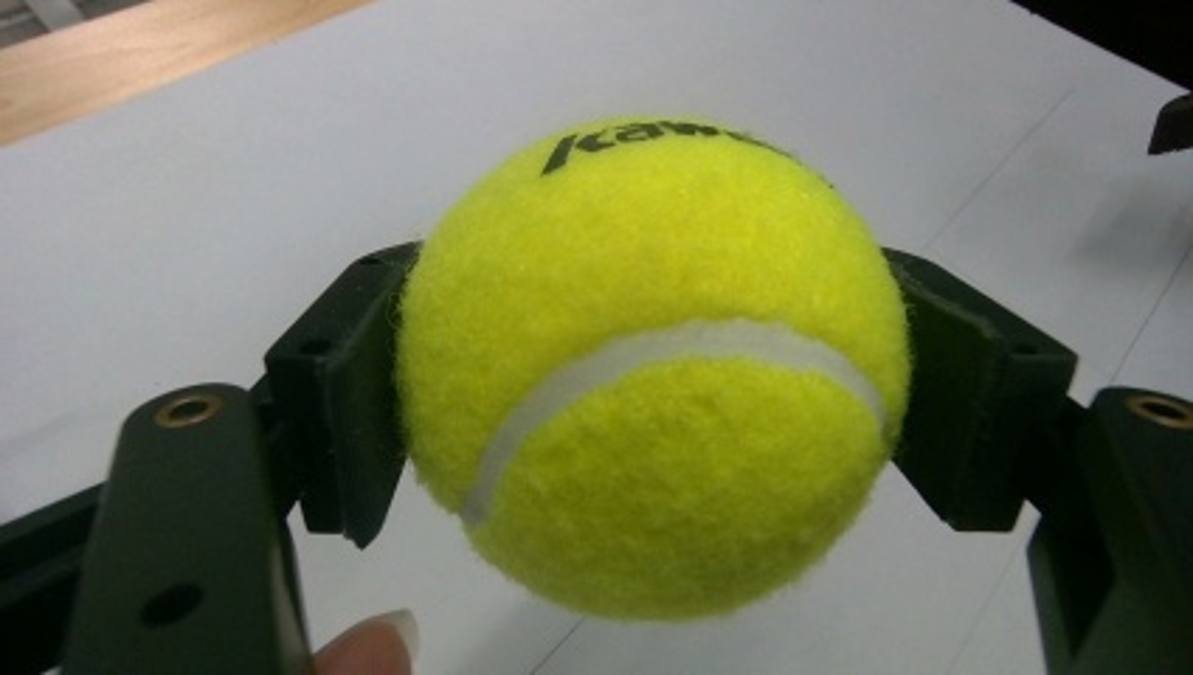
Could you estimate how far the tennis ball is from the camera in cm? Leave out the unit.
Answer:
6.5
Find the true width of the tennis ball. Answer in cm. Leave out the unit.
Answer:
6.8
